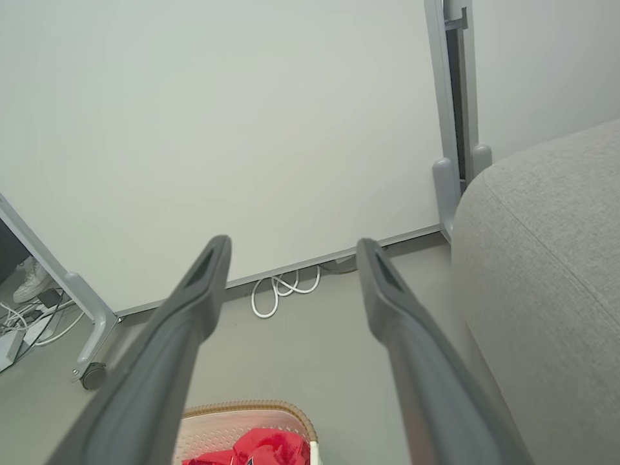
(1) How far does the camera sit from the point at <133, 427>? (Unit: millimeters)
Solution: 53mm
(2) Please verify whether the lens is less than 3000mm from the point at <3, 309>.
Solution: Yes
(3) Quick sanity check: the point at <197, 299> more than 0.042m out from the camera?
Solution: Yes
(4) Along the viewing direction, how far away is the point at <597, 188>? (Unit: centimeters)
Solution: 28.5cm
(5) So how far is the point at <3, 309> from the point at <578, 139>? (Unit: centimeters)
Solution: 189.5cm
